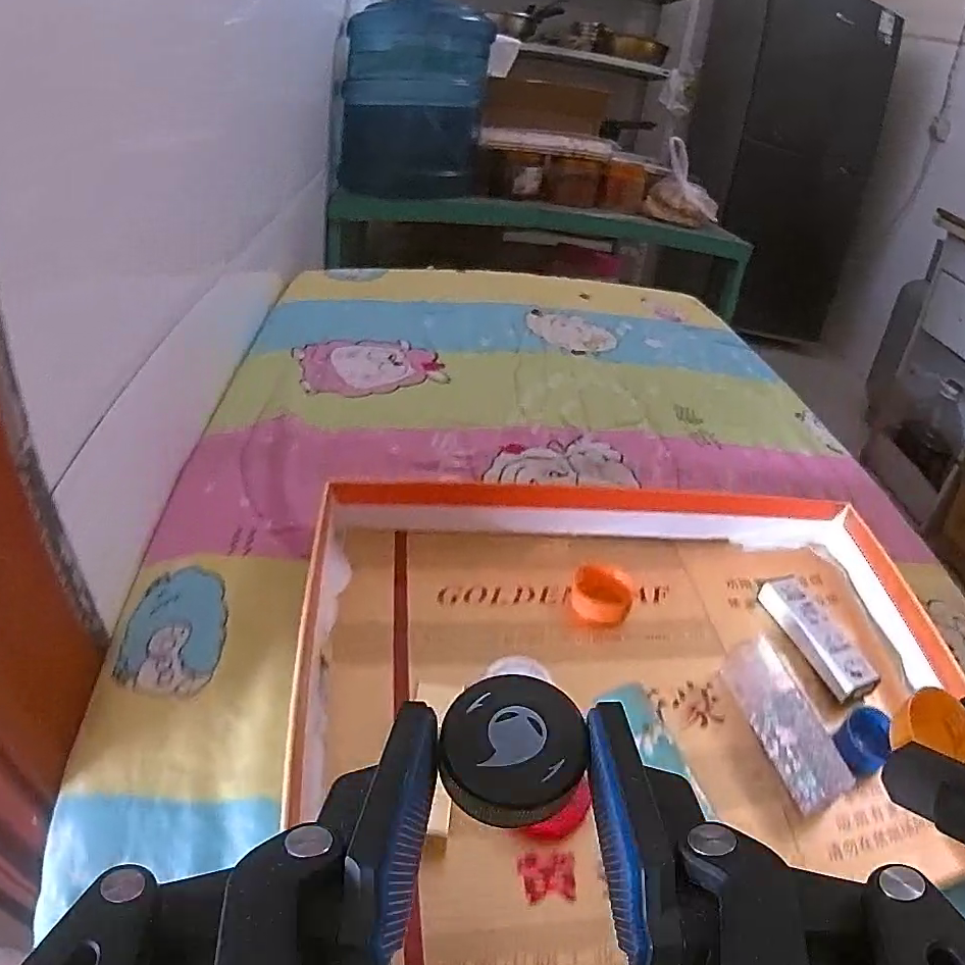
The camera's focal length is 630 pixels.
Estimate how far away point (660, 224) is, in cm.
105.7
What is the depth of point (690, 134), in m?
1.865
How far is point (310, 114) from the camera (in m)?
0.656
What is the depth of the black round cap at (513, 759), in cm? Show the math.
True size ~ 3.0 cm
Opposite edges: (513, 674), (513, 827)
Size in pixels = 827 - 674 = 153 px
Distance from the camera = focal length * true size / size in pixels = 630 * 3.0 / 153 = 12.4 cm
